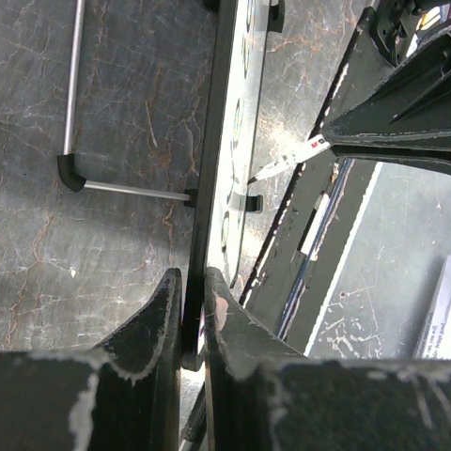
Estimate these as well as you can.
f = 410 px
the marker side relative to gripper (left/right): right
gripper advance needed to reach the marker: 4.6 in
